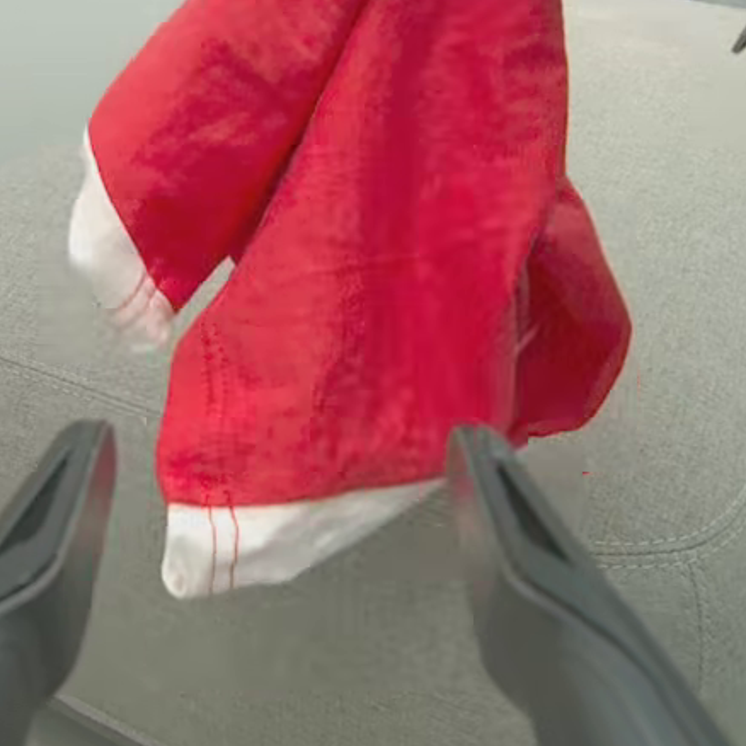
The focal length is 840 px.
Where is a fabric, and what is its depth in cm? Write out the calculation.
Position in the image: (327, 126)
Edge pixels: (68, 236), (563, 162)
Size in the image = sqrt((563 - 68)^2 + (236 - 162)^2) = 501 px
Physical size ≈ 12.8 cm
Distance = focal length * physical size / size in the image = 840 * 12.8 / 501 = 21.5 cm
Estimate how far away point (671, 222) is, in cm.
49.2
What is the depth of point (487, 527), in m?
0.091
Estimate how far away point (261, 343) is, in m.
0.207
